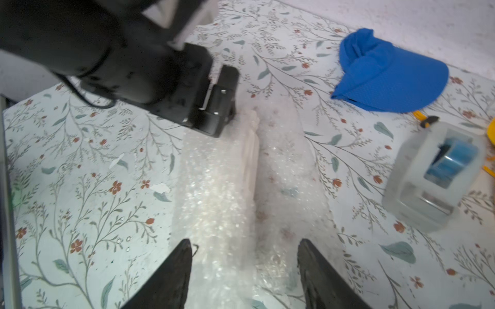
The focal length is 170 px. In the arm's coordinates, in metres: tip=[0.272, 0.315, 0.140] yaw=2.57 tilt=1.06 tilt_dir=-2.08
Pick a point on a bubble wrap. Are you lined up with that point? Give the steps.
Bubble wrap: pixel (214, 192)
Where the gripper would land if lowered vertically: (257, 263)
Offset right in the picture ≈ -0.038 m
Offset up in the picture ≈ 0.054 m
Picture right, in the arm's axes = (cos(yaw), sin(yaw)) = (cos(2.57), sin(2.57)) = (-0.841, 0.541)
Picture up, in the arm's axes = (-sin(yaw), cos(yaw)) = (-0.541, -0.841)
Move = offset right * picture right + offset up * picture up = -0.038 * (-0.841, 0.541) + 0.054 * (-0.541, -0.841) = (0.003, -0.066) m
Goal = tip + move = (0.272, 0.315) + (0.003, -0.066) = (0.275, 0.249) m
Distance to move = sqrt(0.003^2 + (-0.066)^2) = 0.066 m
Lined up (within 0.02 m)? 0.066 >= 0.02, so no
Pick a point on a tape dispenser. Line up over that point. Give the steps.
Tape dispenser: pixel (433, 177)
Where the gripper would land if lowered vertically: (257, 263)
Offset right in the picture ≈ 0.201 m
Offset up in the picture ≈ 0.077 m
Picture right, in the arm's axes = (cos(yaw), sin(yaw)) = (cos(2.57), sin(2.57)) = (-0.841, 0.541)
Picture up, in the arm's axes = (-sin(yaw), cos(yaw)) = (-0.541, -0.841)
Move = offset right * picture right + offset up * picture up = 0.201 * (-0.841, 0.541) + 0.077 * (-0.541, -0.841) = (-0.211, 0.044) m
Goal = tip + move = (0.272, 0.315) + (-0.211, 0.044) = (0.061, 0.359) m
Distance to move = sqrt((-0.211)^2 + 0.044^2) = 0.216 m
Lined up to begin with (within 0.02 m)? 0.216 >= 0.02, so no
